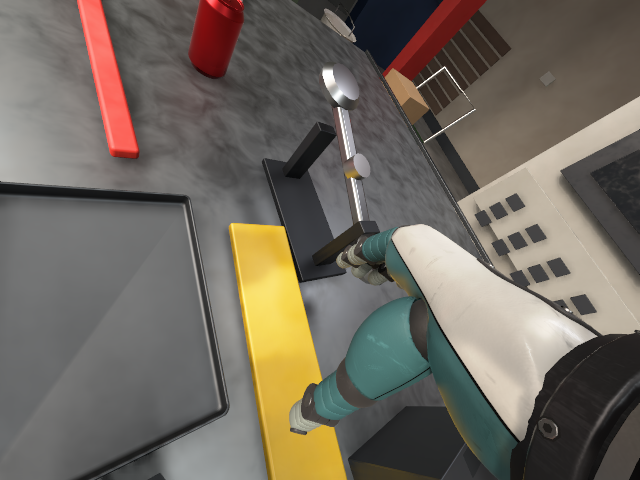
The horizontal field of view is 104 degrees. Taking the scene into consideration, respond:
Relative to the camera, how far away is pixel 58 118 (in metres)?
0.30

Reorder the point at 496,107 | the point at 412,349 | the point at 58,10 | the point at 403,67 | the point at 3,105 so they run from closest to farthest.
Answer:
1. the point at 412,349
2. the point at 3,105
3. the point at 58,10
4. the point at 403,67
5. the point at 496,107

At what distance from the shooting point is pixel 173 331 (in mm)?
268

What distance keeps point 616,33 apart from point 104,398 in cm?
556.8

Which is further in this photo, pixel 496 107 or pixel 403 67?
pixel 496 107

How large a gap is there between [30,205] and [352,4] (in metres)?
4.68

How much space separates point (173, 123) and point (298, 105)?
1.137 feet

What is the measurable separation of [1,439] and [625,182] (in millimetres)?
1923

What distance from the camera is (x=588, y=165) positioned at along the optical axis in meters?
1.24

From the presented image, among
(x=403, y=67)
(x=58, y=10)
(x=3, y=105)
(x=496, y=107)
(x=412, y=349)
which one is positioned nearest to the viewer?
(x=412, y=349)

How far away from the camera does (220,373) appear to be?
0.859 ft

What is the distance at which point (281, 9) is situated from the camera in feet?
2.88

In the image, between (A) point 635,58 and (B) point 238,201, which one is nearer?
(B) point 238,201

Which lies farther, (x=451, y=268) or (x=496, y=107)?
(x=496, y=107)

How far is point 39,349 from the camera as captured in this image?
20.8 cm

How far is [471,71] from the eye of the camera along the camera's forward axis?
4334 mm

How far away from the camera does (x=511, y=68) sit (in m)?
3.94

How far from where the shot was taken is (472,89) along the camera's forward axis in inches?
171.30

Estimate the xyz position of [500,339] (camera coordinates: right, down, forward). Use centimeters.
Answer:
(4.6, 2.5, 6.4)

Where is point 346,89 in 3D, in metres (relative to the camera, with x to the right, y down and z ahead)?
(0.038, -0.218, 0.363)

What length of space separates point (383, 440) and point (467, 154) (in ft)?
16.91

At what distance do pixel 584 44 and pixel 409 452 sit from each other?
5396mm

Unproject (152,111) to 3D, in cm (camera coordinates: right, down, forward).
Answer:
(-25.3, -19.4, 38.0)
